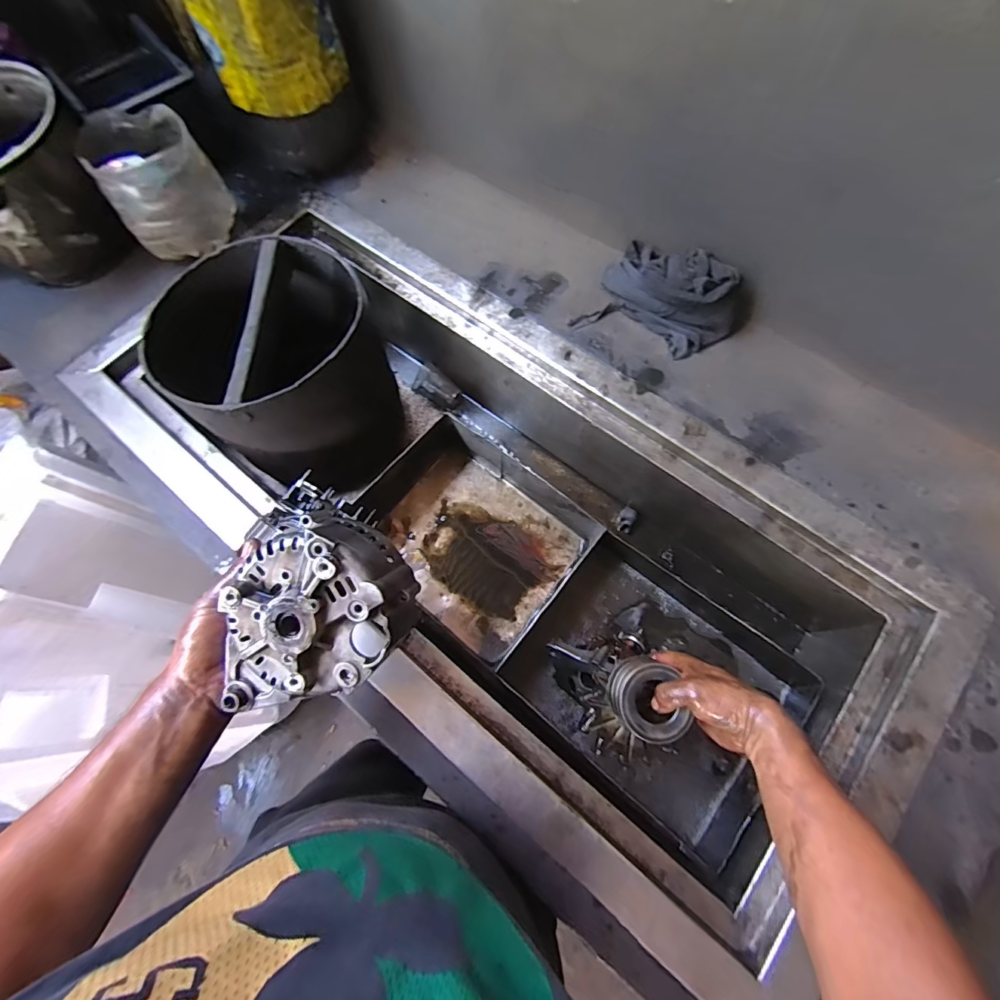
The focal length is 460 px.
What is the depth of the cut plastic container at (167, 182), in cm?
74.3
